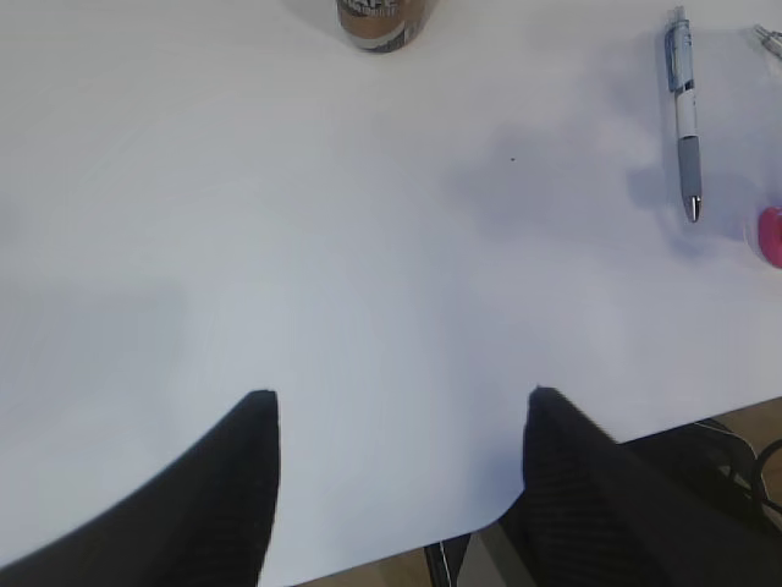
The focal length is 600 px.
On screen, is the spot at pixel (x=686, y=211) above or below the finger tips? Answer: above
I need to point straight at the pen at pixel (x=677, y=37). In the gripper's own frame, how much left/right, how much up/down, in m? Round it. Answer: right: 0.19, then up: 0.07
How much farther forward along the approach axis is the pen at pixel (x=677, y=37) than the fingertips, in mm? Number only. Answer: 336
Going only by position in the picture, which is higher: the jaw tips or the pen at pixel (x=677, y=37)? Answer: the pen at pixel (x=677, y=37)
